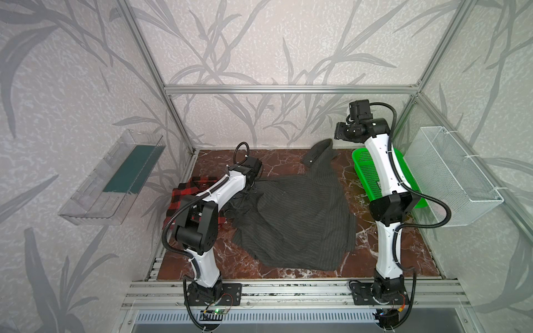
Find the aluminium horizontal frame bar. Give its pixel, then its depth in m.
(170, 91), 0.967 m
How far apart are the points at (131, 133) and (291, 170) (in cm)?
74.5
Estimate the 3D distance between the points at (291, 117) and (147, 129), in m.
0.691
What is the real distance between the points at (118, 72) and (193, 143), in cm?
56.5
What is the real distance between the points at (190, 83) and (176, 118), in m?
0.218
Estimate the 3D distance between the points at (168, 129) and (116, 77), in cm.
34.9
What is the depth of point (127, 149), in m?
0.774
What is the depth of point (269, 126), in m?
1.177
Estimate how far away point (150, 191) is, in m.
0.911
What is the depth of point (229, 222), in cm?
94.5
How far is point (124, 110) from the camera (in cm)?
76.1
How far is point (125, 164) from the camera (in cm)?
74.2
